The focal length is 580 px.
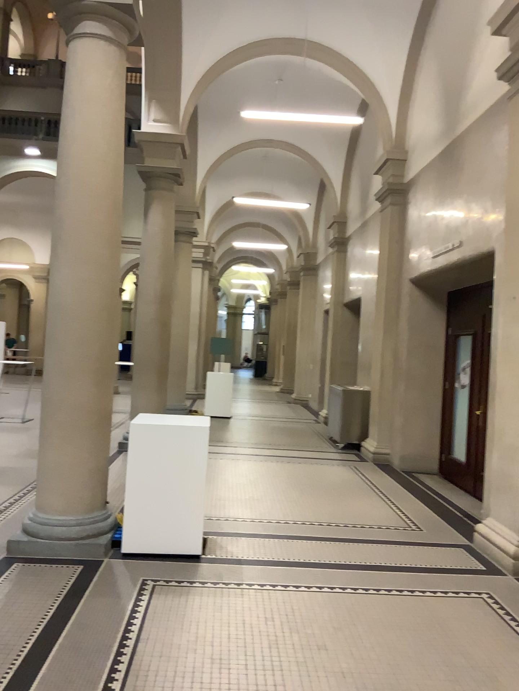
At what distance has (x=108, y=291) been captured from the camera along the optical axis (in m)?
4.55

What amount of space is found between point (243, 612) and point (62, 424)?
74.7 inches

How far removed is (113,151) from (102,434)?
2.21 metres

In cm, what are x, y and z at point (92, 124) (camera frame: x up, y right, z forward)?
(163, -127, 441)

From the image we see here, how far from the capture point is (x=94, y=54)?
4.38 m

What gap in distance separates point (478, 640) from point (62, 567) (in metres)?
2.73

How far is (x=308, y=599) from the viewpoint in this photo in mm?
3717

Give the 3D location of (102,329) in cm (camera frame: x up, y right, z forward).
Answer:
(7, -122, 452)

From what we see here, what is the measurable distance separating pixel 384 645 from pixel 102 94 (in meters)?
4.21

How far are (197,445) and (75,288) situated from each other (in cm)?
151

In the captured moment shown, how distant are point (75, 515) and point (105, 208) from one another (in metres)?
2.37

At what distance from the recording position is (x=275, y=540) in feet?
15.6

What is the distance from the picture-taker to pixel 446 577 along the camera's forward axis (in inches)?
167

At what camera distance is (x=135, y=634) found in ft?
10.4

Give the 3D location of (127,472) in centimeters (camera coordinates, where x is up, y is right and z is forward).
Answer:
(-102, -99, 437)

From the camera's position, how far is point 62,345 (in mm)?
4324

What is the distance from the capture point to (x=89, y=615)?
10.9ft

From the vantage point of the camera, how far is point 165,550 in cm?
432
